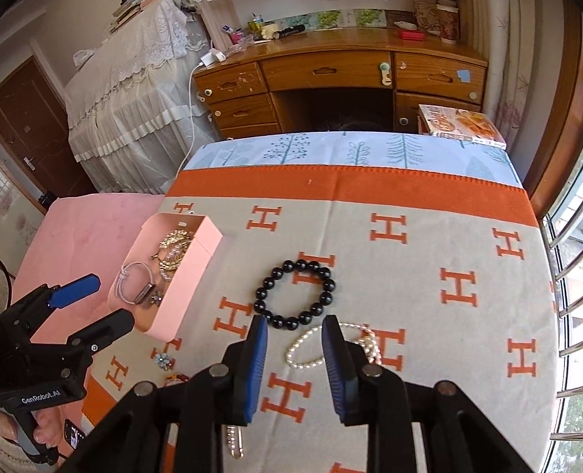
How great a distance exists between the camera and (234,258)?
1.100ft

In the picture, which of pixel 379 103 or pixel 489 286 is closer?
pixel 489 286

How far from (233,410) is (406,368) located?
0.210 metres

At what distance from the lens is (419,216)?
301 mm

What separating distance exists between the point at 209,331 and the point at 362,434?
21.1 cm

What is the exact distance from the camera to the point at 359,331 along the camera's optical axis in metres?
0.241

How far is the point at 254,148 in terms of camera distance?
19.11 inches

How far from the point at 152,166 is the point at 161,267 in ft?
4.391

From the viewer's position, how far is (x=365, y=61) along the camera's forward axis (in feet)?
2.274

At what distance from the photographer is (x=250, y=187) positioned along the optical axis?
1.348 ft

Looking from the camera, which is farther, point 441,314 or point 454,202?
point 454,202

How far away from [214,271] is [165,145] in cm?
121.2

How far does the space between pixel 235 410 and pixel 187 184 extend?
1.575 ft

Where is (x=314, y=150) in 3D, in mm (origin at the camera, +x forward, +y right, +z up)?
(432, 41, 154)

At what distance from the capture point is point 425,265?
0.860 feet

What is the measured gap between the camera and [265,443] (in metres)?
0.191

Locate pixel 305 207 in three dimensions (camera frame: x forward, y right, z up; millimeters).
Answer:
(355, 20, 41)

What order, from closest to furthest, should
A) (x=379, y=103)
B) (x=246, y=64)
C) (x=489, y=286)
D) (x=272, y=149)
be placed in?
(x=489, y=286) → (x=272, y=149) → (x=246, y=64) → (x=379, y=103)

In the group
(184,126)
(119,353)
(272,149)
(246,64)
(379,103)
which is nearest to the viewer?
(119,353)

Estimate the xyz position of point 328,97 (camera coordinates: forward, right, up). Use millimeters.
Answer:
(1083, 176, 679)

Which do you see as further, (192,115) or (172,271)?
(192,115)

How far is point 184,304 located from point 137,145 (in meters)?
1.402

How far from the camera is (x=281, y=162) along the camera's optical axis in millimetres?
434
